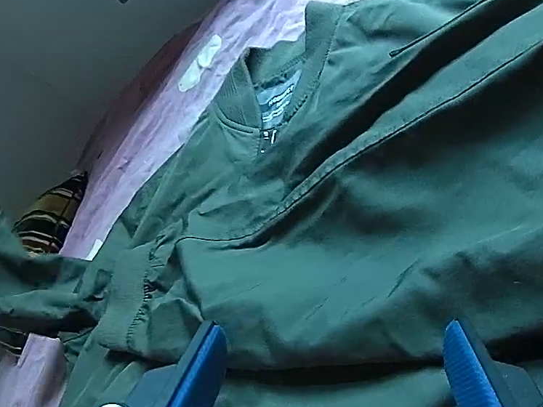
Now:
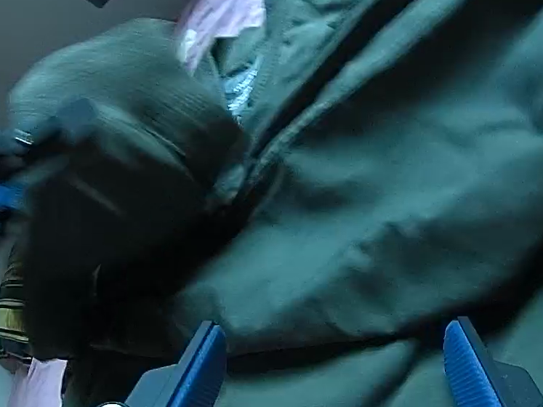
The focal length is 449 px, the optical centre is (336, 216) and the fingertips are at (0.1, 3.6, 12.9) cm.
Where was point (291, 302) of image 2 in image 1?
[350, 321]
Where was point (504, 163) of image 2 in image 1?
out of view
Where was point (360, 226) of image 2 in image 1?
[424, 253]
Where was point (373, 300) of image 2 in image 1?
[438, 324]
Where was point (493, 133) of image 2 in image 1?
out of view
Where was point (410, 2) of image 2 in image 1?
[475, 43]
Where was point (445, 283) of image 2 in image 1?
[514, 312]
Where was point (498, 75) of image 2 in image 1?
out of view
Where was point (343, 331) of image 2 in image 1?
[406, 351]
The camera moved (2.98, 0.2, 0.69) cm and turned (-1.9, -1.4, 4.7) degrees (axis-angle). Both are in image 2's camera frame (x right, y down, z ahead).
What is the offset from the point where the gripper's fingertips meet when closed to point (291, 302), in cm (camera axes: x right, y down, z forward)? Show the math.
In image 1: (350, 321)
Lens distortion: small
With the camera's turn undone = (350, 321) rotated by (1.9, 1.4, -4.7) degrees = (369, 304)
Shift in x = 369 − 291 = 78 px
Pixels from centre = 369 − 336 = 33 px
Depth = (focal length × move right − pixels from centre × move ahead) ÷ shift = (449 × 2.98 − 33 × 0.69) ÷ 78 = (1338.02 − 22.77) ÷ 78 = 1315.25 ÷ 78 = 16.9 cm
Right of the camera = (x − centre x) × depth ÷ focal length = (291 − 336) × 16.9 ÷ 449 = -1.7 cm
Down from the camera = (y − centre y) × depth ÷ focal length = (302 − 216) × 16.9 ÷ 449 = 3.2 cm
From the fingertips = (right, down, depth) − fingertips = (-1.7, 3.2, 16.9) − (0.1, 3.6, 12.9) = (-1.8, -0.4, 4.0) cm
Is that point where the fingertips would close? no
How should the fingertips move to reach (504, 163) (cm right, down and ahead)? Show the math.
In image 1: out of view, so can't triangulate
Estimated depth ≈ 11.4 cm
Right of the camera ≈ 4.5 cm
Down from the camera ≈ -1.4 cm
From the fingertips = (right, down, depth) − fingertips = (4.5, -1.4, 11.4) − (0.1, 3.6, 12.9) = (4.4, -5.0, -1.5) cm
Is that point where the fingertips would close? no
